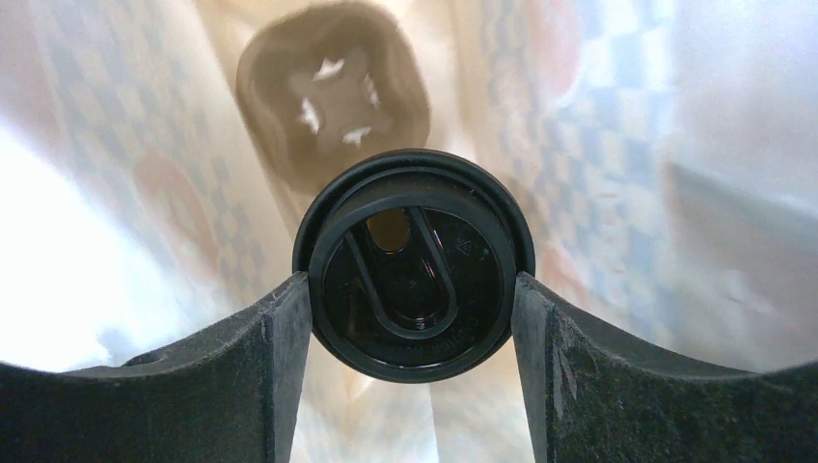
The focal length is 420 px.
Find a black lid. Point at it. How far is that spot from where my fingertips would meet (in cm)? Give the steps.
Where the fingertips would meet: at (412, 281), depth ~ 15.0 cm
Black lid: at (413, 251), depth ~ 14.2 cm
Forward = object depth - fingertip depth = 14.2 - 15.0 = -0.8 cm
Right of the fingertips ~ 0.0 cm
Down from the fingertips ~ -1.1 cm
Straight-line distance = sqrt(forward**2 + right**2 + down**2) = sqrt((-0.8)**2 + 0.0**2 + (-1.1)**2) = 1.4 cm
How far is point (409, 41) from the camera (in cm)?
22.3
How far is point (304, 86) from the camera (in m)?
0.230
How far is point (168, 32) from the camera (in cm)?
22.2
